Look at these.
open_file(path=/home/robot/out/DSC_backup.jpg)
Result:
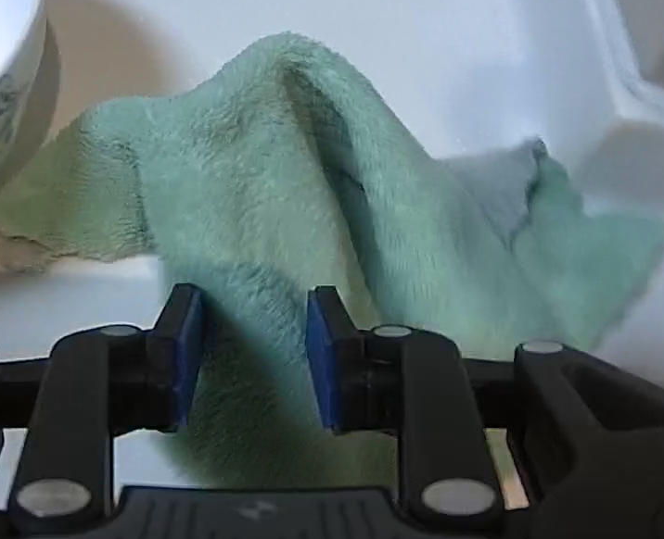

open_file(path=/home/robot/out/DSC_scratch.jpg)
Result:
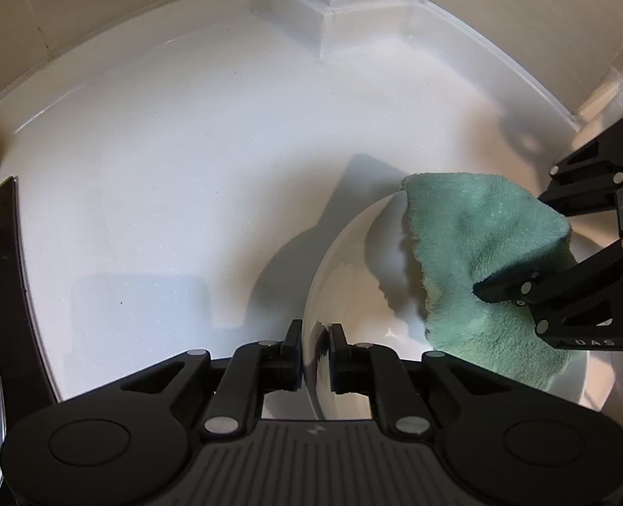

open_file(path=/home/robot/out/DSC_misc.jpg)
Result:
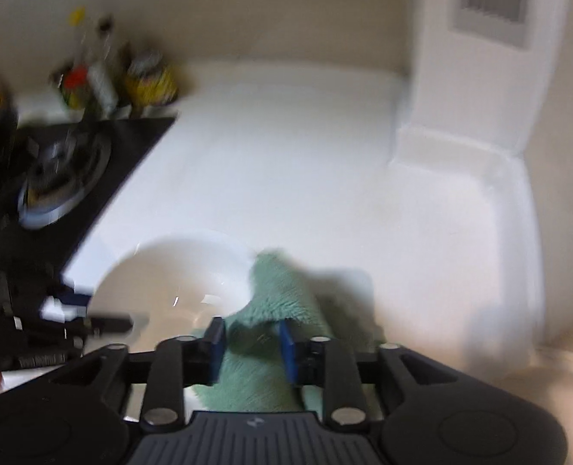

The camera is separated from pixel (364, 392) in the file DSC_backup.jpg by 4 inches.
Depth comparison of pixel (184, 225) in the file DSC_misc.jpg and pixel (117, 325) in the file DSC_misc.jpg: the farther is pixel (184, 225) in the file DSC_misc.jpg.
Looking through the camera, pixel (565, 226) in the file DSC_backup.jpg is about 9 inches away.
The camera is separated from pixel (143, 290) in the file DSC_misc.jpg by 10 inches.
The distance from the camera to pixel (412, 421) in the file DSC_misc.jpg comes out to 2 inches.
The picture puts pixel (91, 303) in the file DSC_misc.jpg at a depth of 8 inches.
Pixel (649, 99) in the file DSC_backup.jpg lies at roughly 8 inches from the camera.
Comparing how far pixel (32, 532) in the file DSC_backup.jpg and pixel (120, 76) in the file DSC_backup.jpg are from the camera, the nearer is pixel (32, 532) in the file DSC_backup.jpg.
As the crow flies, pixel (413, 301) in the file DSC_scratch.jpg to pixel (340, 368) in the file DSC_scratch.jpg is 4 inches.
